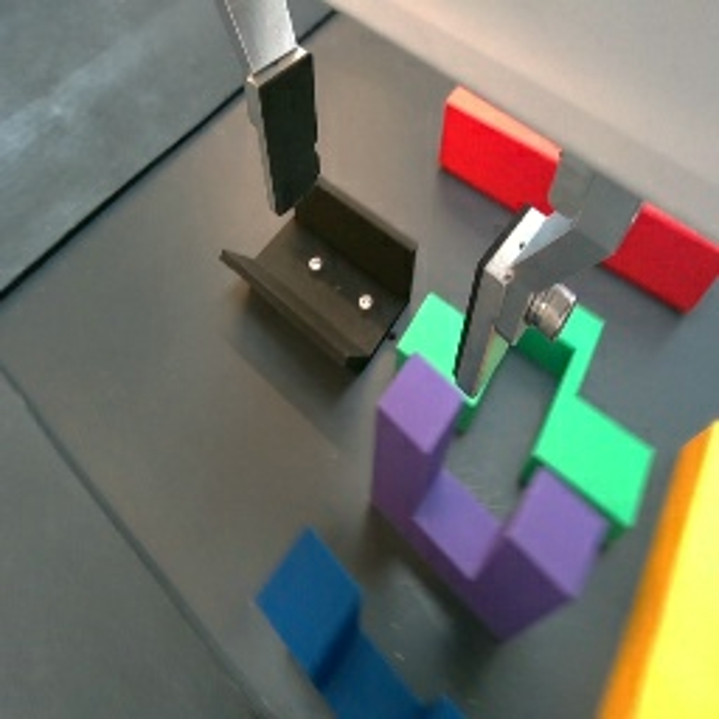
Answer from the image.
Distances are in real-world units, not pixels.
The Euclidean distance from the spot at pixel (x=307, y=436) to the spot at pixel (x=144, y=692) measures 5.6 inches.
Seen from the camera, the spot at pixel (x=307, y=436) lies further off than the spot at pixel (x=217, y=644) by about 2.1 inches.
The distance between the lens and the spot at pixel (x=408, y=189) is 16.1 inches.
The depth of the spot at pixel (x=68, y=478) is 11.0 inches.
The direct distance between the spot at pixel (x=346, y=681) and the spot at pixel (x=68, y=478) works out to 7.9 inches.
